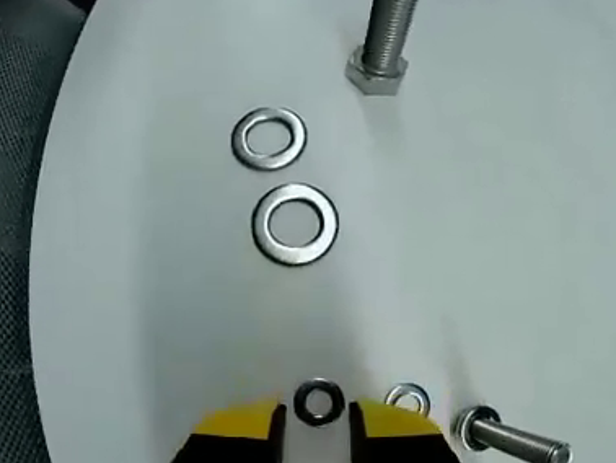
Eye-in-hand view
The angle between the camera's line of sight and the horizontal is 70°.
